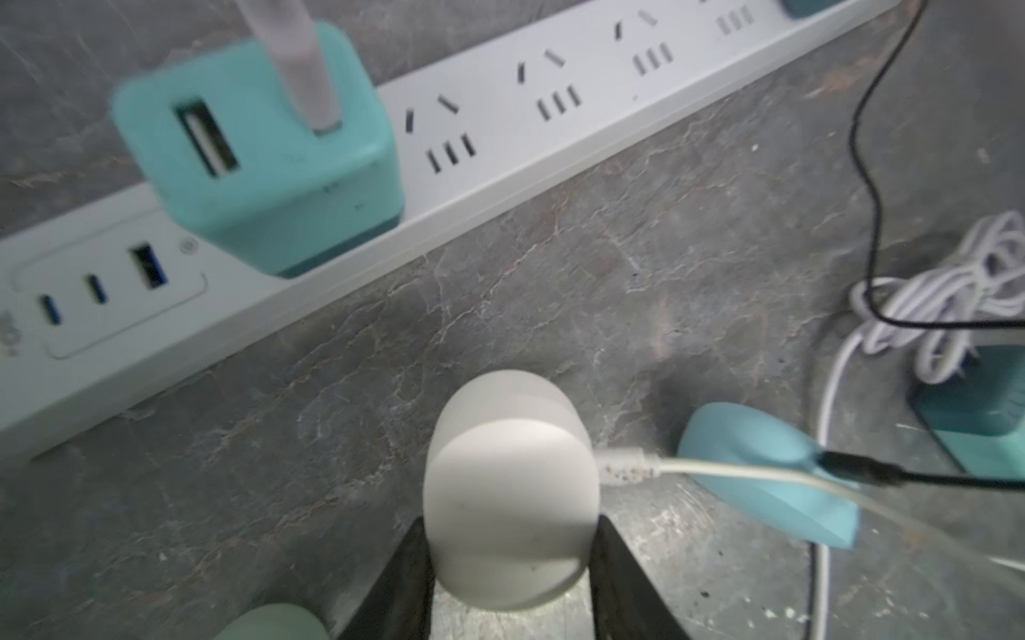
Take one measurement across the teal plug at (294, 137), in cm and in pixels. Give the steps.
Physical span ≈ 3.9 cm
Edge pixels: (163, 203), (377, 96)
Apparent span = sqrt((377 - 163)^2 + (203 - 96)^2) = 239 px
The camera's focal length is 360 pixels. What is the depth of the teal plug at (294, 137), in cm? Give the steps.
Depth = focal length * physical span / apparent span = 360 * 3.9 / 239 = 5.9 cm
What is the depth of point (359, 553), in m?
0.123
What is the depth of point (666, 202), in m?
0.160
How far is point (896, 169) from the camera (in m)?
0.183
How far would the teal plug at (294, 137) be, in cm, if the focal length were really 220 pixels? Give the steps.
Depth = focal length * physical span / apparent span = 220 * 3.9 / 239 = 3.6 cm
